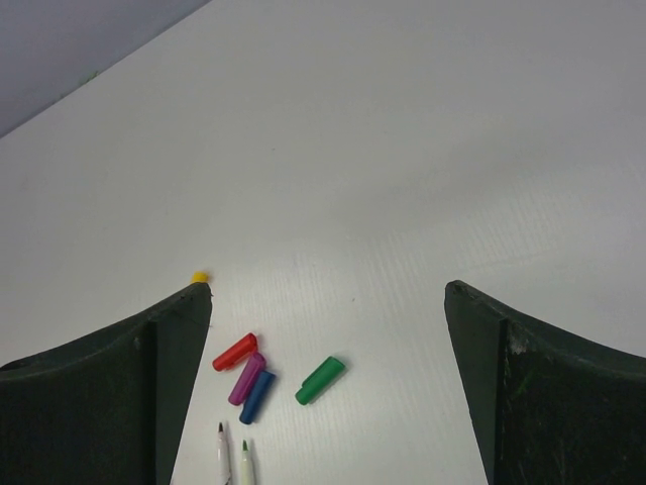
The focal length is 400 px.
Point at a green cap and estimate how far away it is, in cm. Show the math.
Location: (333, 368)
Edge pixels: (297, 400), (339, 361)
Span in the image = √((339 - 297)² + (400 - 361)²) = 57 px
Actual span ≈ 4.2 cm
Distance = focal length · actual span / span in the image = 400 · 4.2 / 57 = 29.5 cm
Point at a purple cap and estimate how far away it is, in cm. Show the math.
Location: (256, 363)
Edge pixels: (233, 404), (261, 355)
Span in the image = √((261 - 233)² + (404 - 355)²) = 56 px
Actual span ≈ 4.2 cm
Distance = focal length · actual span / span in the image = 400 · 4.2 / 56 = 30.0 cm
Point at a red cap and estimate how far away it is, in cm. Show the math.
Location: (245, 346)
Edge pixels: (216, 369), (256, 339)
Span in the image = √((256 - 216)² + (369 - 339)²) = 50 px
Actual span ≈ 4.1 cm
Distance = focal length · actual span / span in the image = 400 · 4.1 / 50 = 32.8 cm
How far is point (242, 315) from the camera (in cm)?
33.0
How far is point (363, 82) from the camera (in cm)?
34.5
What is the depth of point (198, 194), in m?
0.392
